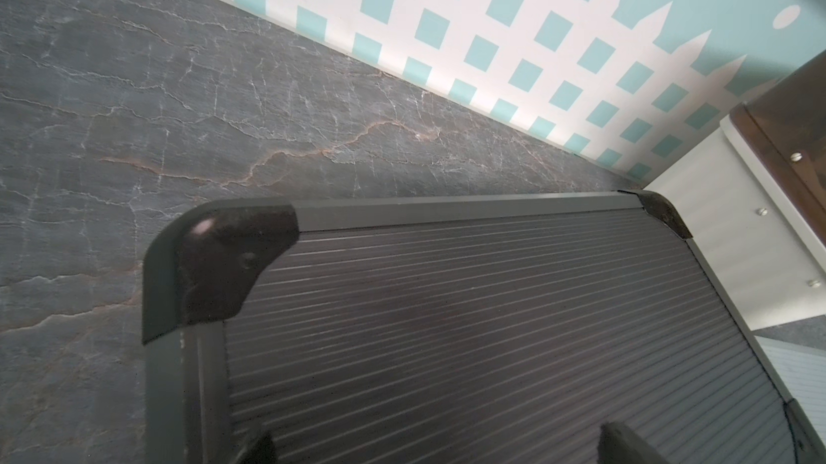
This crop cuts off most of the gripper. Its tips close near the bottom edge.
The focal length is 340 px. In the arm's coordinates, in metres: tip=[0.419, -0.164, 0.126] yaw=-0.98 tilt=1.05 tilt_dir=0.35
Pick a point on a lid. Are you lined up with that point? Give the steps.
Lid: pixel (824, 129)
Where the gripper would land if it went straight down: (408, 449)
Offset right in the image ≈ 0.309 m
Offset up in the image ≈ 0.209 m
Image right, in the arm's axes = (cos(yaw), sin(yaw)) = (cos(-0.98), sin(-0.98)) = (0.557, -0.830)
Image up, in the arm's axes = (-sin(yaw), cos(yaw)) = (0.830, 0.557)
Move = offset right * image right + offset up * image up = 0.309 * (0.557, -0.830) + 0.209 * (0.830, 0.557) = (0.346, -0.140) m
Target = tip + move = (0.419, -0.164) + (0.346, -0.140) = (0.765, -0.304) m
Distance to move = sqrt(0.346^2 + (-0.140)^2) = 0.373 m
Lined up (within 0.02 m)? 0.373 >= 0.02, so no
